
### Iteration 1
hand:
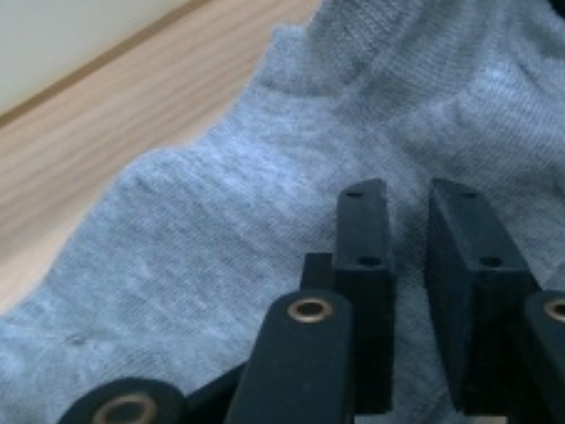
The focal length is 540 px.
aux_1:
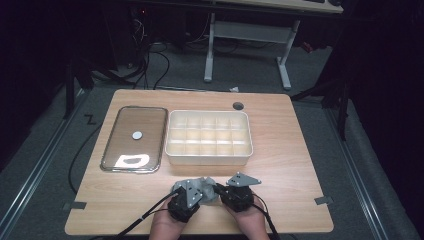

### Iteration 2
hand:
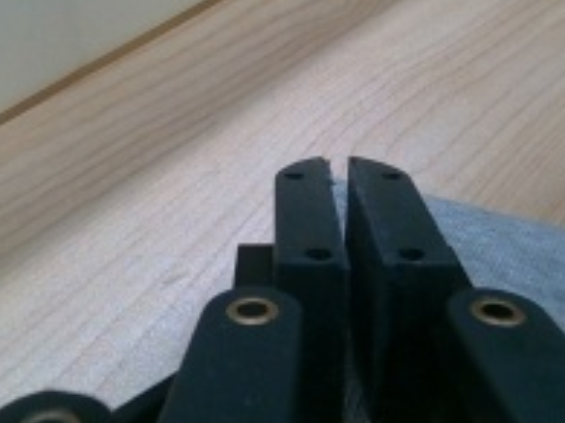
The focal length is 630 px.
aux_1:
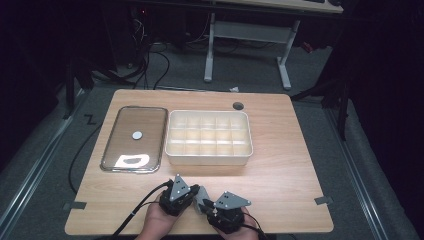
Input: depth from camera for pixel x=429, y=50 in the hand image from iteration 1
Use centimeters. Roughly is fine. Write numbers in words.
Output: Nine centimetres.
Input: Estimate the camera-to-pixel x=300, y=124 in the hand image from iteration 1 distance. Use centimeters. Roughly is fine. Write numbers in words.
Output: Ten centimetres.
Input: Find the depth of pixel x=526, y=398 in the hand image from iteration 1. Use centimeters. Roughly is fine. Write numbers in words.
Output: Six centimetres.
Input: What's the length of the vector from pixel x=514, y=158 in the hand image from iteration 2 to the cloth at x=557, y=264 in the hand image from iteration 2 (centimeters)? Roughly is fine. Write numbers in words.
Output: Five centimetres.
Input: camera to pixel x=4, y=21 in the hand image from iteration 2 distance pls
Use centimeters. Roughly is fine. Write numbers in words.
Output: Fourteen centimetres.
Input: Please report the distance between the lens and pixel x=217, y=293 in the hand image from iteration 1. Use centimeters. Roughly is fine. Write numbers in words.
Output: Ten centimetres.
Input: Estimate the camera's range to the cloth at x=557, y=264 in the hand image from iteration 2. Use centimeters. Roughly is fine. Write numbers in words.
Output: Twelve centimetres.
